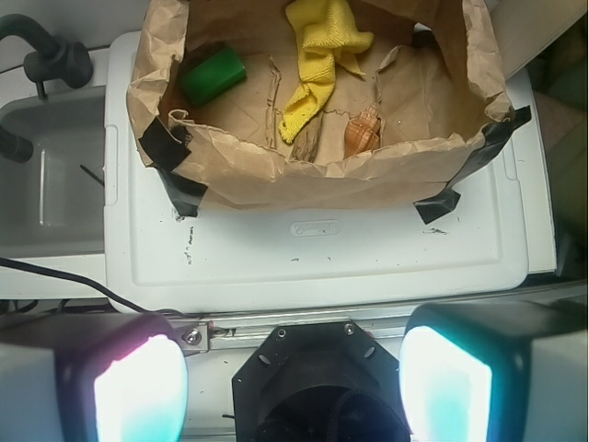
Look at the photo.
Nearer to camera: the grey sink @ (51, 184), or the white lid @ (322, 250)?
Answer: The white lid
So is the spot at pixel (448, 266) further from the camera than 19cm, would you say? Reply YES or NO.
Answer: YES
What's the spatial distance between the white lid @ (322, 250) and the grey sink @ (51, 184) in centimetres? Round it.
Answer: Roughly 34cm
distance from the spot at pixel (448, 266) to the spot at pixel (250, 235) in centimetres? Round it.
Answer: Roughly 19cm
